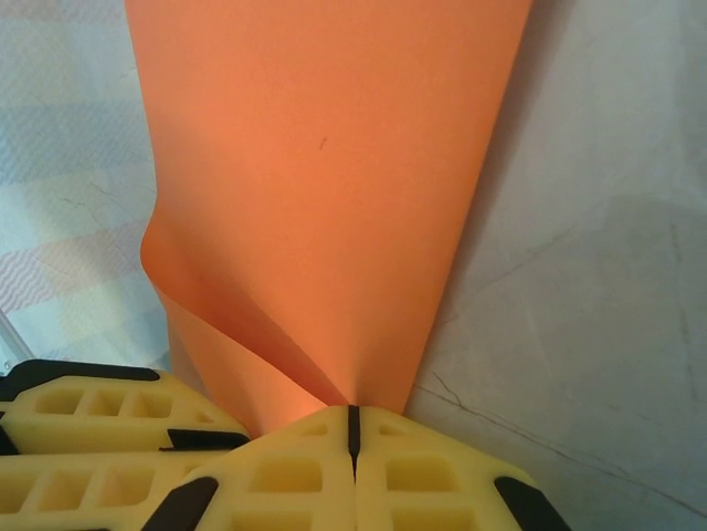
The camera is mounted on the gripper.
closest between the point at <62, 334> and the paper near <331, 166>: the paper near <331, 166>
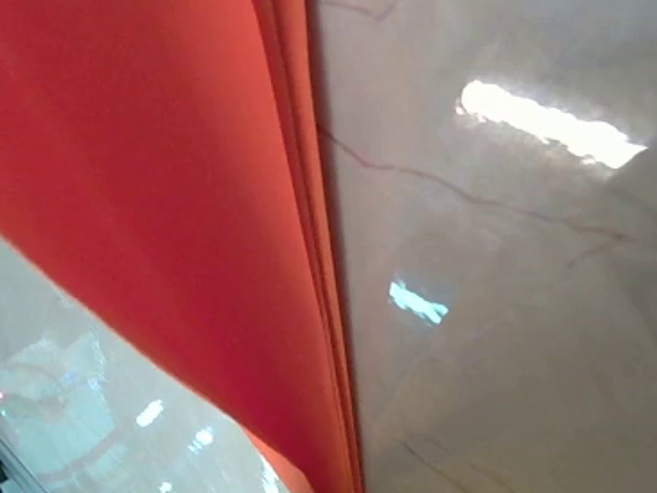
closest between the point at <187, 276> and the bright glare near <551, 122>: the bright glare near <551, 122>
